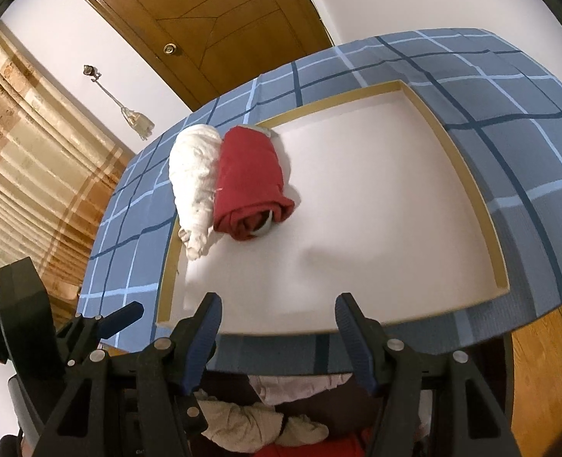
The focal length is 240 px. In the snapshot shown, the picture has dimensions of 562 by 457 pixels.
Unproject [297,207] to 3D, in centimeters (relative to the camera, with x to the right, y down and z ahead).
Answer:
(1.7, -2.1, 23.8)

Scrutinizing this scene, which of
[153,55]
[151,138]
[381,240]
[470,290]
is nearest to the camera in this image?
[470,290]

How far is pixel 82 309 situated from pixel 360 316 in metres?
0.609

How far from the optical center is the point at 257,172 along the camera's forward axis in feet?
0.759

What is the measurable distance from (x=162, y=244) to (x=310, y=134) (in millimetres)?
261

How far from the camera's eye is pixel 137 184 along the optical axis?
50.4 cm

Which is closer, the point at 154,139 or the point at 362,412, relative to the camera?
the point at 362,412

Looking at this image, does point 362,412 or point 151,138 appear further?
point 151,138

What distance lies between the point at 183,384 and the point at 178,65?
1.309 meters

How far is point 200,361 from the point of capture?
0.081 meters

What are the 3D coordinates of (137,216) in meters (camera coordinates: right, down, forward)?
(-0.289, -0.026, 0.415)

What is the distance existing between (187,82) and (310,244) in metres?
1.211

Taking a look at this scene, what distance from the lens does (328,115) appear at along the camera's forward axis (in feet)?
0.926

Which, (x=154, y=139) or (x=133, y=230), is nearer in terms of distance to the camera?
(x=133, y=230)

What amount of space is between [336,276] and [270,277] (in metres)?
0.063

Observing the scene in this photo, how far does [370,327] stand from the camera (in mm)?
85

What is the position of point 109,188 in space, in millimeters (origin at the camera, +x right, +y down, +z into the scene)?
(-1007, -245, 1116)

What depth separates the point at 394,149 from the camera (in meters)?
0.215

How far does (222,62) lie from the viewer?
97.2 cm

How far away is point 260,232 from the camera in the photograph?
22.8 cm

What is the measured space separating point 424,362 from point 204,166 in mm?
270

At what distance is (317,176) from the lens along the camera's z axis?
0.245 meters

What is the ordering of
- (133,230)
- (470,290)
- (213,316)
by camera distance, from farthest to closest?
(133,230) → (470,290) → (213,316)
